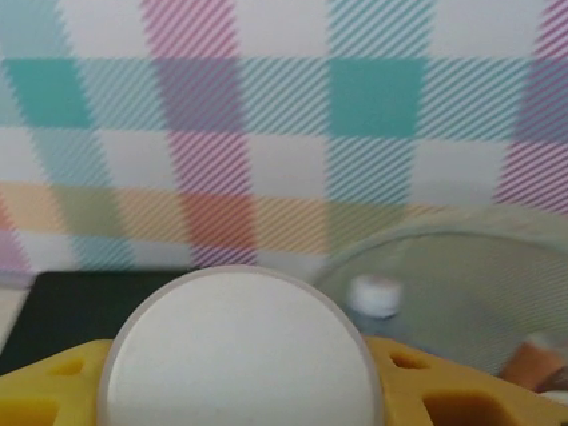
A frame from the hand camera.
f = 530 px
Prompt: Quick one: the point at (314, 421) nearer the lens than the white-capped bottle near (376, 297)?
Response: yes

Prompt: Can you estimate how far the point at (11, 152) is from the white-capped bottle near (376, 297), in inches? No need to be exact.
Response: 19

Prompt: How far is the plastic bottle near (242, 387) from where the picture was taken, in inches? No need to be exact.
Response: 3

Prompt: What distance separates the point at (11, 152) from the camera, in inches? No need to be exact.
Response: 24

Prompt: Which is the closer of the two, the point at (82, 162) or the point at (561, 131)?
Response: point at (561, 131)

